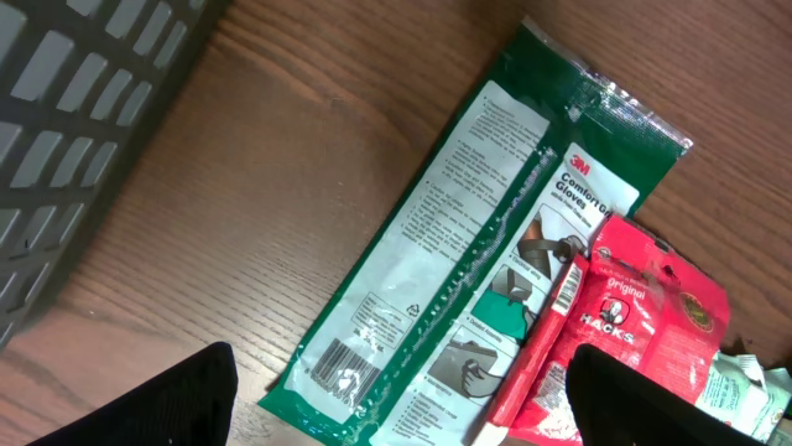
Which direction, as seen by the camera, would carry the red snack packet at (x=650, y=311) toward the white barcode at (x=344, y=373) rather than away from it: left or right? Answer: Left.
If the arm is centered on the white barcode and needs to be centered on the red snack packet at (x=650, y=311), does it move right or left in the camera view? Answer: Right.
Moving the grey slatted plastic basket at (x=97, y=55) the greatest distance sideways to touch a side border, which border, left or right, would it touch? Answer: Right.
